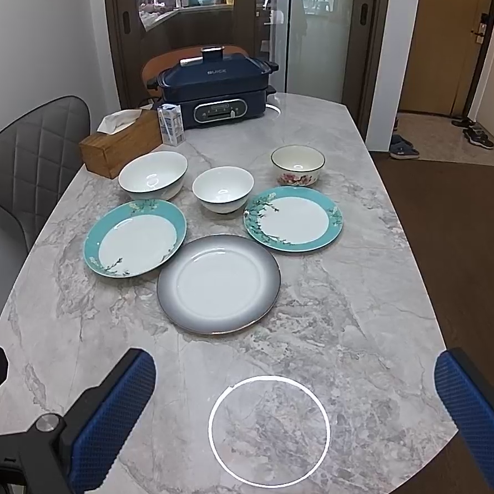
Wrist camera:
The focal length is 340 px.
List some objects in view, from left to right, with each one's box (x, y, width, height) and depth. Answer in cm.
1. wooden tissue box: [79, 110, 83, 69]; 70.5 cm
2. teal rimmed plate: [83, 199, 103, 79]; 61.8 cm
3. white bowl: [118, 151, 70, 49]; 73.4 cm
4. orange chair: [142, 45, 106, 53]; 114.3 cm
5. gray rimmed plate: [157, 235, 124, 100]; 54.5 cm
6. white bowl: [192, 166, 62, 48]; 68.4 cm
7. teal rimmed plate: [244, 186, 98, 66]; 67.5 cm
8. white bowl: [271, 145, 54, 41]; 74.4 cm

